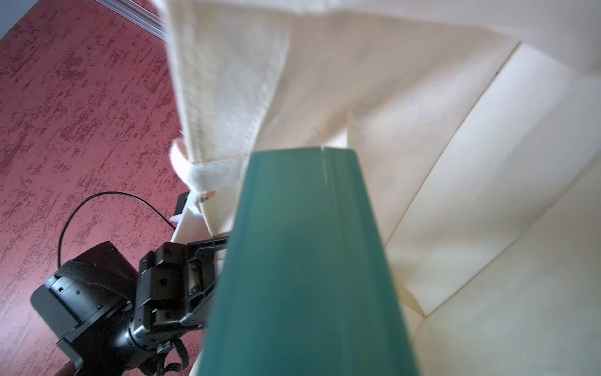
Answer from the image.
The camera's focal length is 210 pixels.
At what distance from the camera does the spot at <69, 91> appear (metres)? 0.51 m
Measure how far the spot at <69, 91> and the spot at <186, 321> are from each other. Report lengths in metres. 0.72 m
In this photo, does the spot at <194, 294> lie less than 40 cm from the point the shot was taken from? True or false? true
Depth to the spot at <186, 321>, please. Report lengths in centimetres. 8 cm
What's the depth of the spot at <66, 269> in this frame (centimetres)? 20 cm
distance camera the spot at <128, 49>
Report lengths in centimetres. 57 cm
